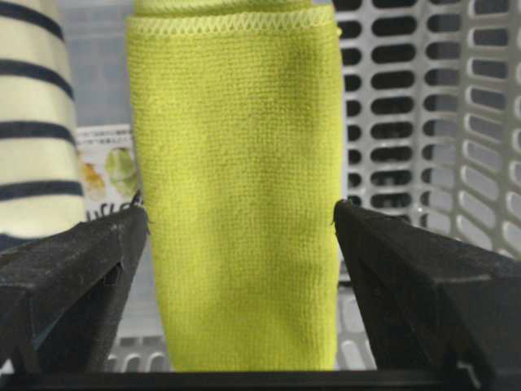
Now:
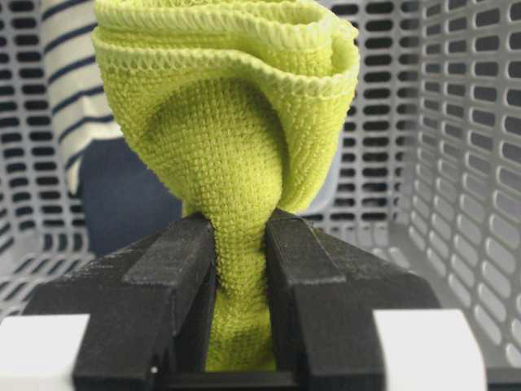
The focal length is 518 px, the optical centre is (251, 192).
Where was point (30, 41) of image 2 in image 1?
out of view
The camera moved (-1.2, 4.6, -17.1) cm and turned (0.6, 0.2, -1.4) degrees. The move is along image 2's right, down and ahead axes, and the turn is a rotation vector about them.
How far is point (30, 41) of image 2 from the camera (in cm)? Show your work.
Match in image 1: out of view, so can't triangulate
Estimated depth ≈ 31.7 cm
